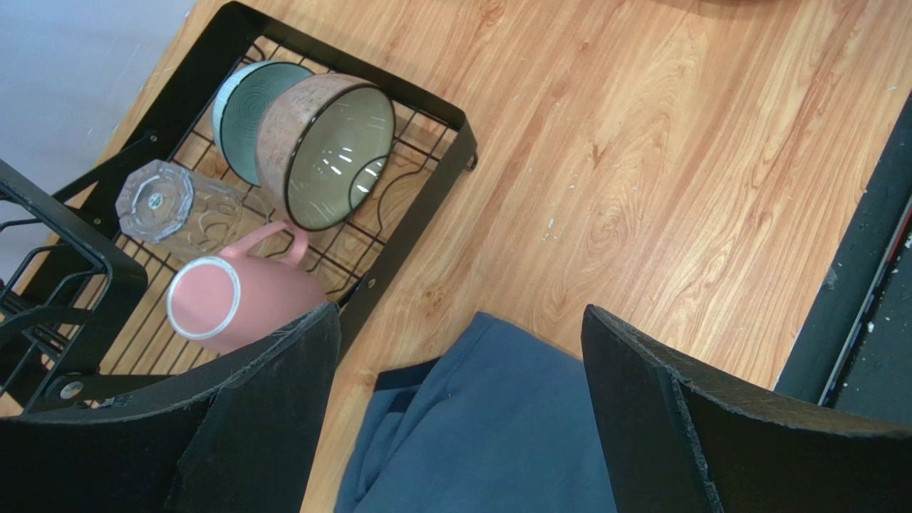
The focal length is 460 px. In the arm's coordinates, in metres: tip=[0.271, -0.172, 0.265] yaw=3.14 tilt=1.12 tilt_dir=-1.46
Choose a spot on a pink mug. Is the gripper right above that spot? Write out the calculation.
Pink mug: at (239, 294)
Spot straight below the gripper: (524, 350)
Gap right in the picture ≈ -0.181 m
Gap up in the picture ≈ 0.033 m
Picture right, in the arm's axes = (cos(yaw), sin(yaw)) = (cos(3.14), sin(3.14)) = (-1.000, 0.002)
Picture up, in the arm's axes = (-sin(yaw), cos(yaw)) = (-0.002, -1.000)
Move = gap right × picture right + gap up × picture up = -0.181 × (-1.000, 0.002) + 0.033 × (-0.002, -1.000) = (0.181, -0.033) m
Target = tip + move = (0.271, -0.172) + (0.181, -0.033) = (0.452, -0.205) m
Length of the move = √(0.181² + (-0.033)²) = 0.184 m
Lined up (within 0.02 m)? 0.184 ≥ 0.02, so no
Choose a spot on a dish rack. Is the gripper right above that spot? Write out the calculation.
Dish rack: at (87, 362)
Spot straight below the gripper: (524, 350)
Gap right in the picture ≈ -0.165 m
Gap up in the picture ≈ -0.014 m
Picture right, in the arm's axes = (cos(yaw), sin(yaw)) = (cos(3.14), sin(3.14)) = (-1.000, 0.002)
Picture up, in the arm's axes = (-sin(yaw), cos(yaw)) = (-0.002, -1.000)
Move = gap right × picture right + gap up × picture up = -0.165 × (-1.000, 0.002) + (-0.014) × (-0.002, -1.000) = (0.165, 0.014) m
Target = tip + move = (0.271, -0.172) + (0.165, 0.014) = (0.436, -0.158) m
Length of the move = √(0.165² + 0.014²) = 0.166 m
Lined up (within 0.02 m)? 0.166 ≥ 0.02, so no
